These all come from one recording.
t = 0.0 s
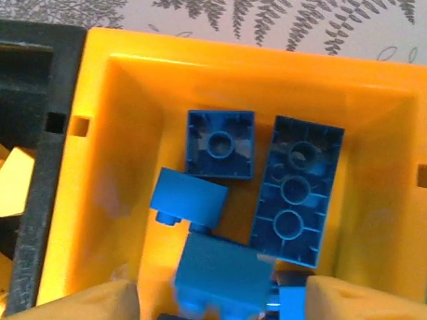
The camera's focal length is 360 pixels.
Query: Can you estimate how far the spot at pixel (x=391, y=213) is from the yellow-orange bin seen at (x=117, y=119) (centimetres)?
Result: about 10.1 cm
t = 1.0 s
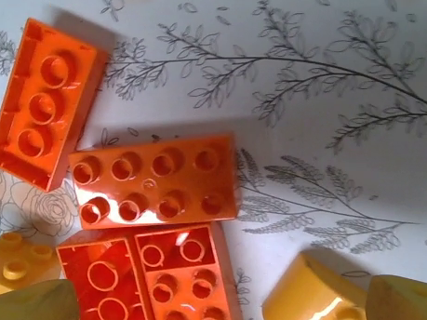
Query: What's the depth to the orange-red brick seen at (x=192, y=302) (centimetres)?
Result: about 14.2 cm
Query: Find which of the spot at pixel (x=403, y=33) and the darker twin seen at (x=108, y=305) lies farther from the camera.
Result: the darker twin seen at (x=108, y=305)
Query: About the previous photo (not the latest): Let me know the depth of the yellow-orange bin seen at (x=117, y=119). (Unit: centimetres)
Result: about 13.5 cm
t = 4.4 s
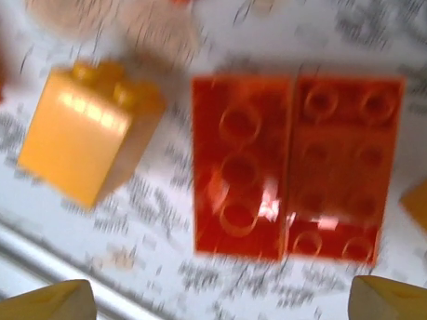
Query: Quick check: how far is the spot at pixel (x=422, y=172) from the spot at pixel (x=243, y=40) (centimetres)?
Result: about 8.0 cm
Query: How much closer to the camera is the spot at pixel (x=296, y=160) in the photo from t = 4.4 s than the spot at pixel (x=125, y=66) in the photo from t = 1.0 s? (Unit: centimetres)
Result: 3.4 cm
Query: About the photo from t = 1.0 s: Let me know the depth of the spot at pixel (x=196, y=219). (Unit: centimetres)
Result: about 13.5 cm
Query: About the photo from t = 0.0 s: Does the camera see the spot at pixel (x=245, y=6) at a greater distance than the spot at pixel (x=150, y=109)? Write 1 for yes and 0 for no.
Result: 1
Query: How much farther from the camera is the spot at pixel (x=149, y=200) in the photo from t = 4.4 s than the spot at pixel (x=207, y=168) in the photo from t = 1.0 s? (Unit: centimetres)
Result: 2.5 cm
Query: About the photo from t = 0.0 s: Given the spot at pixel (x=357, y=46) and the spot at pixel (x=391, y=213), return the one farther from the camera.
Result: the spot at pixel (x=357, y=46)
